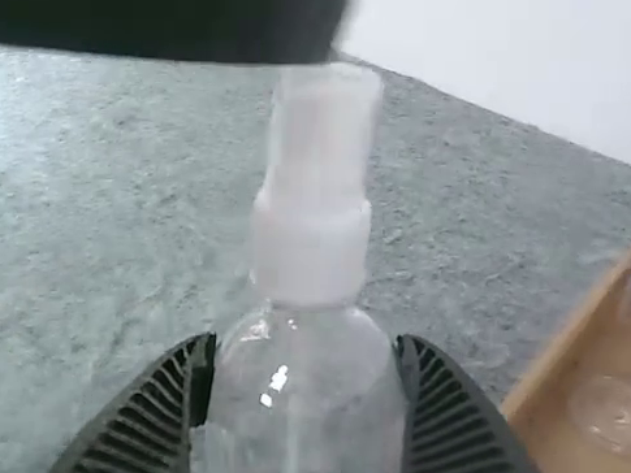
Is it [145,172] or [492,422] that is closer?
[492,422]

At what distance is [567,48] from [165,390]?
394mm

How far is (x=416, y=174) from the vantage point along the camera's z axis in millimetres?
396

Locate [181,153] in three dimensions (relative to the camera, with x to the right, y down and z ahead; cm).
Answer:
(-9.0, -5.6, 39.6)

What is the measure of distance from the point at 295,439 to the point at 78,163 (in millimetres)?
322

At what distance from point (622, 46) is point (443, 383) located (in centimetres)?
36.1

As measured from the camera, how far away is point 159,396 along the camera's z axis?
105 millimetres

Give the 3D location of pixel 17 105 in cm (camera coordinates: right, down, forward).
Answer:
(-21.9, -9.6, 43.9)

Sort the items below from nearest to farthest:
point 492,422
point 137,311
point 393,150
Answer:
point 492,422 < point 137,311 < point 393,150

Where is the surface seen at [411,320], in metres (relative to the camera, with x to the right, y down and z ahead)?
(0.050, 0.043, 0.301)

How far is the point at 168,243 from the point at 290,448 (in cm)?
23.0

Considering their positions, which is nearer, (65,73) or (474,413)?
(474,413)

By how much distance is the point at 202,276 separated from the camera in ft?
1.035

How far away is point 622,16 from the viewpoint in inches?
14.82

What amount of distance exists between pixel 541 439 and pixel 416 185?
7.19 inches

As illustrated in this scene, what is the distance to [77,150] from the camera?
15.81 inches

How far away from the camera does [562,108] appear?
0.422 metres

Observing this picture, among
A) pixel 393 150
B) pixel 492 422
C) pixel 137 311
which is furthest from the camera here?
pixel 393 150

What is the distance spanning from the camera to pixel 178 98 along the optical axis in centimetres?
44.9

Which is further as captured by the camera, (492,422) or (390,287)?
(390,287)

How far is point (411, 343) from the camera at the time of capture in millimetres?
126

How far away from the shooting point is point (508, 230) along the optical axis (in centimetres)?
35.7

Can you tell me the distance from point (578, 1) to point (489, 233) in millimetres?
175
